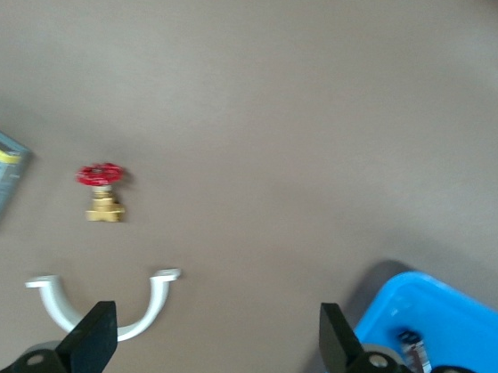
Query: x, y, z in centimeters of the white curved bracket relative to the camera (x right, y down, z forward)?
Result: (-24.1, 16.5, 46.5)
Query: Where would the red handle be in the camera's coordinate system (x right, y down, z forward)? Give x, y, z in centimeters.
Result: (-16.7, -2.0, 41.5)
